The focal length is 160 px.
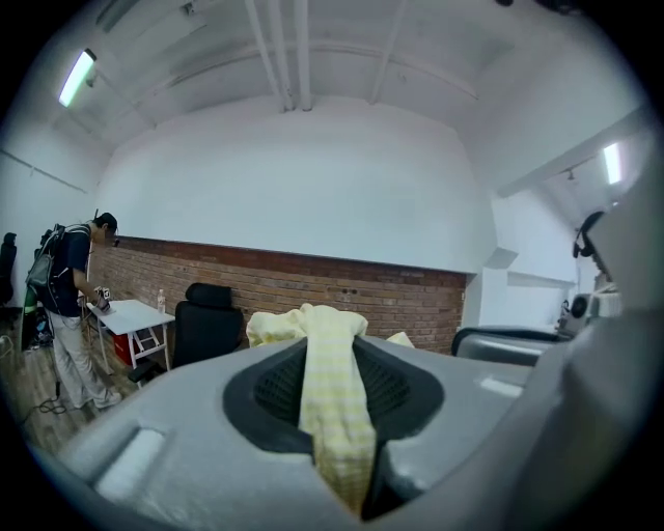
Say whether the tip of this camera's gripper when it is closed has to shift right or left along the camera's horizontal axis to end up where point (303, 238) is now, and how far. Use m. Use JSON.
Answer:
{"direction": "left", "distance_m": 0.199}

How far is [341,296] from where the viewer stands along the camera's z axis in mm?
1140

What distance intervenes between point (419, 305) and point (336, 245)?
33.36 inches

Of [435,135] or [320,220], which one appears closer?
[320,220]

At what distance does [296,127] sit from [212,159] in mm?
805

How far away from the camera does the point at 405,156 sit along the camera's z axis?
1.140 meters

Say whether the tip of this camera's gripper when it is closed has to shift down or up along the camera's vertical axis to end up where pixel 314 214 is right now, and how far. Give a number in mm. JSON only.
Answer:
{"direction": "up", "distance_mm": 394}

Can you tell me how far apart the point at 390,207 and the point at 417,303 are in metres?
0.795

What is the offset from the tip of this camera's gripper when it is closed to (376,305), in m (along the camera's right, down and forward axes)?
(0.331, 0.272, 1.040)

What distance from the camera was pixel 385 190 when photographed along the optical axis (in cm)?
110.0

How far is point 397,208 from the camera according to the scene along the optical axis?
109.5cm

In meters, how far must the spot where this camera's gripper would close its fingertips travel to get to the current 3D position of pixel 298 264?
1.063

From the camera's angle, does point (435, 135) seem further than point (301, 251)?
Yes

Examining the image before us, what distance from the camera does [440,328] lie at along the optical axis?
1164 mm

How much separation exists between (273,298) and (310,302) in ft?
0.922

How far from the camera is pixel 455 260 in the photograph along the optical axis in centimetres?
109.6

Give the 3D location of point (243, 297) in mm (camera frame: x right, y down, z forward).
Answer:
(-679, 263, 1095)

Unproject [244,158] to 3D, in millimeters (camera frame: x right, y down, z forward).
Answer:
(-726, -874, 1057)

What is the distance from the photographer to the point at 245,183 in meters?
1.043

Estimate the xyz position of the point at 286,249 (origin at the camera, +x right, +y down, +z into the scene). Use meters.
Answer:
(-0.303, -0.092, 1.029)

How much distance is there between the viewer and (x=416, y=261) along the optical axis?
1.074m

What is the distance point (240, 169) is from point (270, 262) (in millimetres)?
810

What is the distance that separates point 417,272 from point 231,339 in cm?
152.5

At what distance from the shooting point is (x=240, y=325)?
1.005 meters
